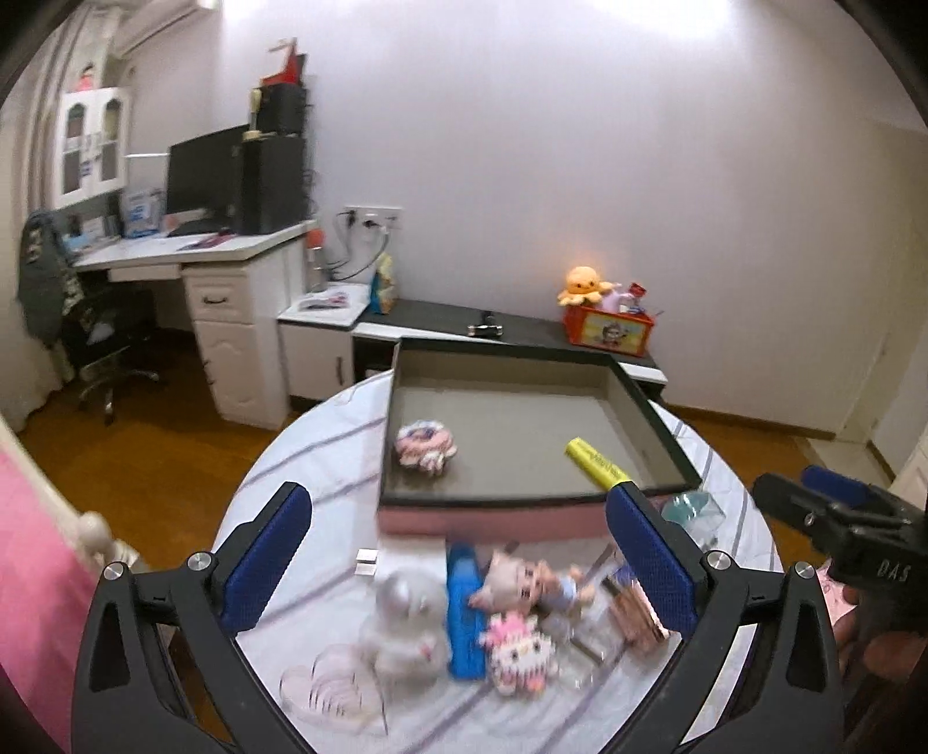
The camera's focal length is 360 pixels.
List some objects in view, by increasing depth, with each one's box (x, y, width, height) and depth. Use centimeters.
white plush toy: [360, 569, 90, 113], 16.2 cm
pink toy: [478, 611, 80, 84], 16.6 cm
blue bottle: [447, 545, 39, 135], 19.4 cm
pink toy: [469, 551, 126, 63], 20.6 cm
pink toy: [394, 420, 64, 56], 30.8 cm
yellow marker: [566, 437, 66, 53], 31.6 cm
pink and black box: [378, 338, 323, 205], 40.8 cm
black computer monitor: [166, 125, 82, 105], 106.8 cm
orange octopus plush: [558, 266, 56, 40], 124.1 cm

